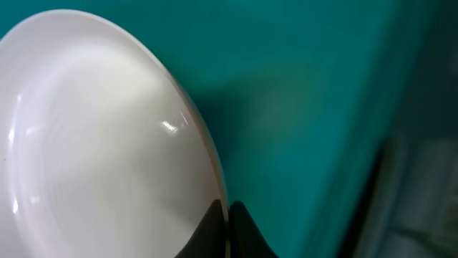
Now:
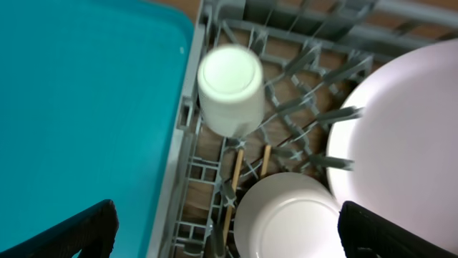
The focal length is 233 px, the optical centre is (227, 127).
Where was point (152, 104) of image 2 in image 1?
[320, 72]
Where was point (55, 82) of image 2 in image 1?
[161, 16]
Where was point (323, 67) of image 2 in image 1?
out of view
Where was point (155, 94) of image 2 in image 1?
[327, 55]
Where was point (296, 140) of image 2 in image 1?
out of view
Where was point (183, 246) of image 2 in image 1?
out of view
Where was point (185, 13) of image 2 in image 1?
out of view
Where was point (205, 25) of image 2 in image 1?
out of view
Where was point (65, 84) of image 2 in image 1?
[177, 23]
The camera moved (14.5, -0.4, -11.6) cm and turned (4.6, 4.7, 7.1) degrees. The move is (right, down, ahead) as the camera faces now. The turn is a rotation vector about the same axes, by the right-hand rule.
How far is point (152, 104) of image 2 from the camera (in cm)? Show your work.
In image 1: (320, 72)
Lens distortion: small
Without the rotation = (320, 72) rotated by (-4.6, -4.7, -7.1) degrees = (291, 83)
Disparity in x = 291 - 152 = 139 px
Pixels from centre = 291 - 227 = 64 px
Depth = (focal length * move right - pixels from centre * move ahead) / disparity = (233 * 14.5 - 64 * (-11.6)) / 139 = (3378.5 - (-742.4)) / 139 = 4120.9 / 139 = 29.6 cm
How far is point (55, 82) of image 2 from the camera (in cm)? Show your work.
In image 1: (161, 16)
Lens distortion: small
Without the rotation = (161, 16) rotated by (-4.6, -4.7, -7.1) degrees = (130, 45)
Disparity in x = 130 - 55 = 75 px
Pixels from centre = 130 - 227 = -97 px
Depth = (focal length * move right - pixels from centre * move ahead) / disparity = (233 * 14.5 - (-97) * (-11.6)) / 75 = (3378.5 - 1125.2) / 75 = 2253.3 / 75 = 30.0 cm
